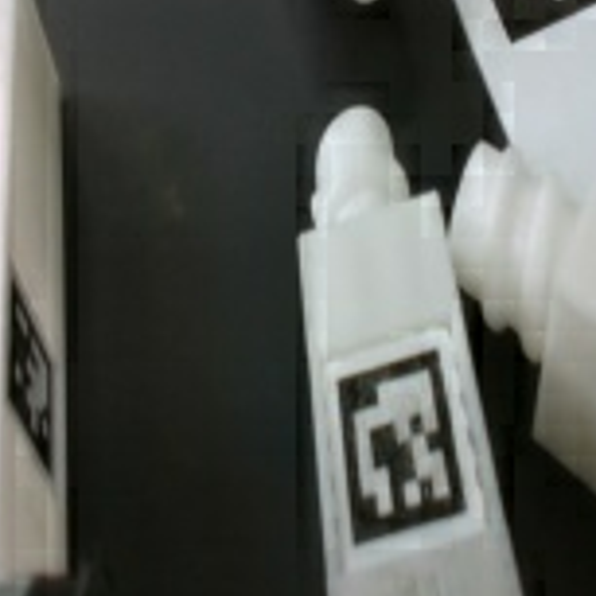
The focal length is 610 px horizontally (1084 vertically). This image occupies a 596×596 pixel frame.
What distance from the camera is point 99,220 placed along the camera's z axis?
0.611ft

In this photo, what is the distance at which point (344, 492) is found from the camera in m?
0.11

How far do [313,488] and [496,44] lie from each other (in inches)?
4.01

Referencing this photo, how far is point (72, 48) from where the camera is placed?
0.22 m

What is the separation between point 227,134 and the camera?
7.57 inches

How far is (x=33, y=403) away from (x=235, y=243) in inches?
2.25

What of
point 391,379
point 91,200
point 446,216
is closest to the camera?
point 391,379

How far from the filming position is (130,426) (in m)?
0.16

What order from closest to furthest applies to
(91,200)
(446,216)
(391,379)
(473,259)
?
(391,379) < (473,259) < (446,216) < (91,200)

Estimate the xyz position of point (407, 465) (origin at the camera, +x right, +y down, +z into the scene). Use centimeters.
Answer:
(1.9, 1.7, 10.8)

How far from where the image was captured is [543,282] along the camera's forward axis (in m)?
0.13

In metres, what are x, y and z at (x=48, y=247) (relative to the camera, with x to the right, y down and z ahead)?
(-0.067, -0.008, 0.172)

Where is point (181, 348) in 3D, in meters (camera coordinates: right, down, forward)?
(-0.031, 0.008, 0.164)

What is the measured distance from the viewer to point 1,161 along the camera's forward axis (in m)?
0.15

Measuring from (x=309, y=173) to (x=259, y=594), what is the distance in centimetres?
7.4

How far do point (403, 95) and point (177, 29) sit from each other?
0.08 metres

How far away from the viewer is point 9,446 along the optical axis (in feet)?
0.42

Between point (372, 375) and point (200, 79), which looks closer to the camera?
point (372, 375)

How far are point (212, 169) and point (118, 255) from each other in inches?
1.20

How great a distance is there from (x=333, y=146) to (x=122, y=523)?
0.07m

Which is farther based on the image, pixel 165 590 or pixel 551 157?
pixel 551 157

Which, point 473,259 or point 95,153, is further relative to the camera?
point 95,153

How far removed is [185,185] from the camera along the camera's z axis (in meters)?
0.19
